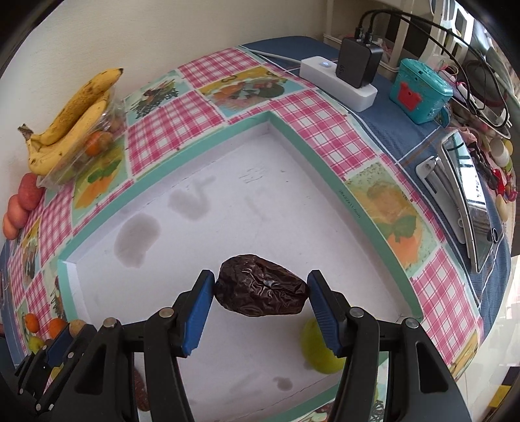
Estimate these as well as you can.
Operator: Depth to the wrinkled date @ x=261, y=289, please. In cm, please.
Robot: Roughly 10 centimeters.
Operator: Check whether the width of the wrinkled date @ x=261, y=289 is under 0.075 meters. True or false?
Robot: True.
